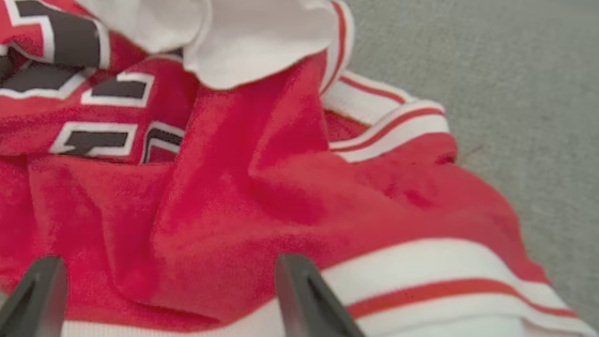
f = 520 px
What is the distance between the camera and the spot at x=157, y=262? I need it in mm.
126
depth of the spot at x=71, y=253
I need it in mm.
129
The spot at x=370, y=62 vs the spot at x=74, y=4, which is nearer the lens?
spot at x=74, y=4
please estimate depth for the spot at x=347, y=211
I need it in mm.
123
The spot at x=372, y=135 is how far from the spot at x=74, y=4? I need it in mm.
99
I need to know which of the spot at x=372, y=135 and the spot at x=19, y=35 is farther from the camera.
spot at x=372, y=135
The spot at x=71, y=253 is how far from the spot at x=19, y=35? I need it in mm.
58
